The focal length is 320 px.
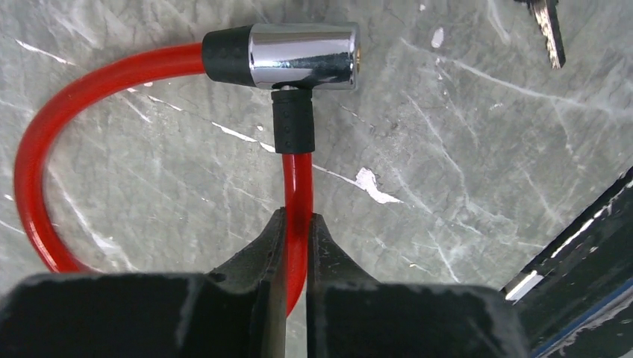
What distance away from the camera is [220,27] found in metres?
0.15

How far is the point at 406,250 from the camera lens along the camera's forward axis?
210 mm

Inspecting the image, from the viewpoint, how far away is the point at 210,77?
138mm

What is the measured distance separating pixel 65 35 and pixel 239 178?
10.8cm

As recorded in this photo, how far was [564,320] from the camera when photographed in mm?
233

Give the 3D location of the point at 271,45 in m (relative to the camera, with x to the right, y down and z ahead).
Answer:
(-0.017, -0.051, 0.121)

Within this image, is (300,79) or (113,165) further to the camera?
(113,165)

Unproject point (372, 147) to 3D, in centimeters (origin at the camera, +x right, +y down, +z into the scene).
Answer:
(3.1, -1.8, 17.5)

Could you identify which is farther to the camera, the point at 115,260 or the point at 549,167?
the point at 115,260

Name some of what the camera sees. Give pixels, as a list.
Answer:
- cable lock [298, 56]

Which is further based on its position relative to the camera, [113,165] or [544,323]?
[544,323]

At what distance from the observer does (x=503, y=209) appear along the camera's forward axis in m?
0.19

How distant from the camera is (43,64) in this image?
0.522 ft

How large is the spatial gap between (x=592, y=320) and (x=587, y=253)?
0.06 metres

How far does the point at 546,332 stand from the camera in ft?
0.79

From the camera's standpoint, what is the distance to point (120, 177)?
0.622 ft

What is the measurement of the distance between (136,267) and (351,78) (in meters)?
0.20

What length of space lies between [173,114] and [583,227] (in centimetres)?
25.0
